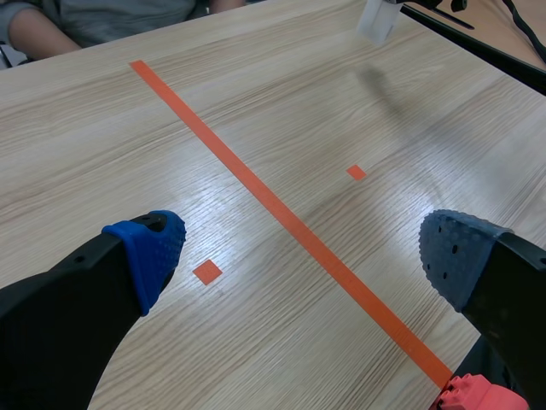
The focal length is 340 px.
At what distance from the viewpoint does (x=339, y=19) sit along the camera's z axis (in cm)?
60.6

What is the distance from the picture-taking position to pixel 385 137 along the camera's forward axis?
0.448 metres

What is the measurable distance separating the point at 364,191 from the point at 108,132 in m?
0.306

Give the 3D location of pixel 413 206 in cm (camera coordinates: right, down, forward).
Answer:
(15.9, -0.7, 38.8)

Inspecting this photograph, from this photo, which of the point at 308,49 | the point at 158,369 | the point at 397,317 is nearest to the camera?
the point at 158,369

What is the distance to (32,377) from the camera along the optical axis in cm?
6.3

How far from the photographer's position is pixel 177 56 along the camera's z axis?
1.591 ft

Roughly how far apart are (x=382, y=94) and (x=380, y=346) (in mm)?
366

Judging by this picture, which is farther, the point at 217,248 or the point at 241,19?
the point at 241,19

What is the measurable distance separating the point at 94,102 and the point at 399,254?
404 mm

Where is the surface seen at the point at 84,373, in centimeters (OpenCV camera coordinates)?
(-4.4, 3.7, 7.6)

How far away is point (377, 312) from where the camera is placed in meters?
0.311

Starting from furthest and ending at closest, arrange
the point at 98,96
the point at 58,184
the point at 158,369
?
the point at 98,96
the point at 58,184
the point at 158,369

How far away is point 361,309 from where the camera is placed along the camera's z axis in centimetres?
31.0

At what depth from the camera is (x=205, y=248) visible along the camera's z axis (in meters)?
0.324

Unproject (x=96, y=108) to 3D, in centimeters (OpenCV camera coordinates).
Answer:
(-22.0, -12.7, 40.8)

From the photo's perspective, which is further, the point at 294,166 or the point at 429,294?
the point at 294,166

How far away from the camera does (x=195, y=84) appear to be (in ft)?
1.499

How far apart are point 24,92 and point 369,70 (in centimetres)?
48.0

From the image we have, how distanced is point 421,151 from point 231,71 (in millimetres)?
287

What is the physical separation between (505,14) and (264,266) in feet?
2.702

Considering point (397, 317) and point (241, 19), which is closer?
point (397, 317)

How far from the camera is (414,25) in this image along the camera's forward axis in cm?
63.1
